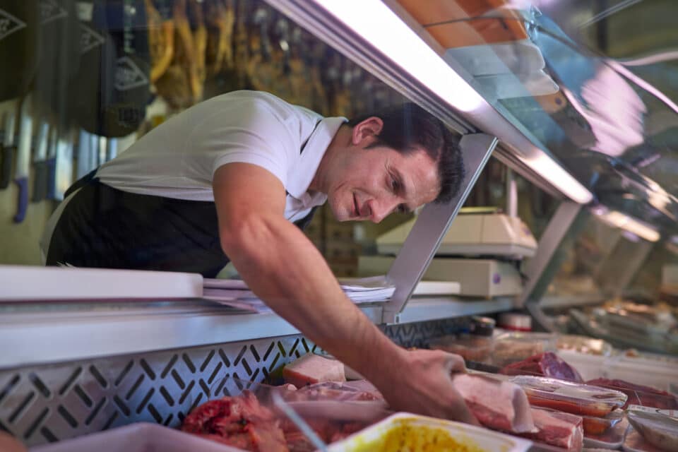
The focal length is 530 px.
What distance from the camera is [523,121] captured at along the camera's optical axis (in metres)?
1.59

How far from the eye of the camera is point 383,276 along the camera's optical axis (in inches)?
67.9

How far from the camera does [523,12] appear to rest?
0.97 metres

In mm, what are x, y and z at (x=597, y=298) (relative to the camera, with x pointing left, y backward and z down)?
(-1763, -3619, 493)

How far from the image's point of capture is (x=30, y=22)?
9.13 feet

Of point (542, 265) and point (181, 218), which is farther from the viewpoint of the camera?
point (542, 265)

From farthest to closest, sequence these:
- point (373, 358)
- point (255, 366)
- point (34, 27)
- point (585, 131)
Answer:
point (34, 27) > point (585, 131) > point (255, 366) > point (373, 358)

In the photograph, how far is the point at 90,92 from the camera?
3.08m

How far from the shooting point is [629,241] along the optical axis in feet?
10.8

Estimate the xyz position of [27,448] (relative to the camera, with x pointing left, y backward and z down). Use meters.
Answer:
(0.43, -0.73, 0.31)

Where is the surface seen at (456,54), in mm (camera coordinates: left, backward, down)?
(-243, -1099, -355)

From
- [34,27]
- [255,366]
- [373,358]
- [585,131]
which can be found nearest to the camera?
[373,358]

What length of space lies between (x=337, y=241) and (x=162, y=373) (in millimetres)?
2064

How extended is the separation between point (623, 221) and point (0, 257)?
3.36 m

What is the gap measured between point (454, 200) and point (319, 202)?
433 mm

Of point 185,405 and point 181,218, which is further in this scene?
point 181,218

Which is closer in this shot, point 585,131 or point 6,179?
point 585,131

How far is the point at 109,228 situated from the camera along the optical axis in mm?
1564

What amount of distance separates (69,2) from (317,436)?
3.26 m

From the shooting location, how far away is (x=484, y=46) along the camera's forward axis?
1086 millimetres

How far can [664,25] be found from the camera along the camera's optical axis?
6.79ft

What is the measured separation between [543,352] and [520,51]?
143cm

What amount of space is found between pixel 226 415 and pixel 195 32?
322cm
